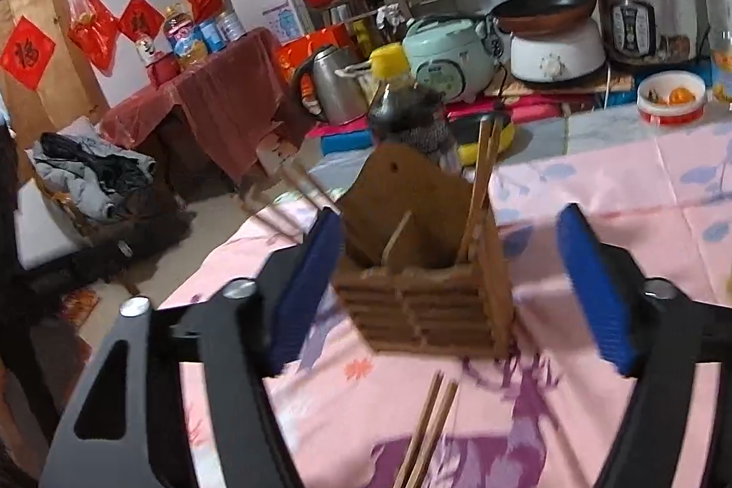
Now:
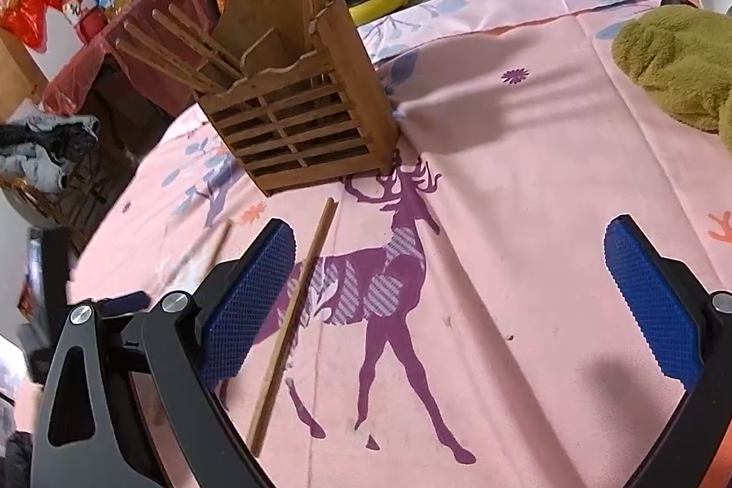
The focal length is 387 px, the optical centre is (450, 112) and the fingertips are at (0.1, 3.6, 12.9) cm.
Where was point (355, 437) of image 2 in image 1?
out of view
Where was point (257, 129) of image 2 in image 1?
[384, 309]
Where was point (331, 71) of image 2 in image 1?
[481, 288]
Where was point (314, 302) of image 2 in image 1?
[435, 472]
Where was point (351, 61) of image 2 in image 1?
[494, 271]
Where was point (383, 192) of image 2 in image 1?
[502, 380]
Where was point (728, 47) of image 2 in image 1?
out of view
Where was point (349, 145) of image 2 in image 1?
[477, 338]
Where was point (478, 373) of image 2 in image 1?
out of view
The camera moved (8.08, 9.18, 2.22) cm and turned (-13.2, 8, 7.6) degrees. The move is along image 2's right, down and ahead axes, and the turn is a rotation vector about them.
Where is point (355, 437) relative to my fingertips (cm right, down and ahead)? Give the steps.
Match in image 1: out of view, so can't triangulate
Depth: about 14.4 cm
Right of the camera: about -4.9 cm
Down from the camera: about 17.0 cm
From the fingertips = (right, down, depth) - fingertips = (-4.9, 17.0, 14.4) - (0.1, 3.6, 12.9) = (-5.0, 13.4, 1.5) cm
Between the fingers? no
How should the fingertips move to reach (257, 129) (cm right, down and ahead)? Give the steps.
Match in image 1: (384, 309)
Lens distortion: too large to triangulate
Depth: about 29.4 cm
Right of the camera: about -16.1 cm
Down from the camera: about 1.4 cm
From the fingertips = (right, down, depth) - fingertips = (-16.1, 1.4, 29.4) - (0.1, 3.6, 12.9) = (-16.2, -2.2, 16.5) cm
Between the fingers? no
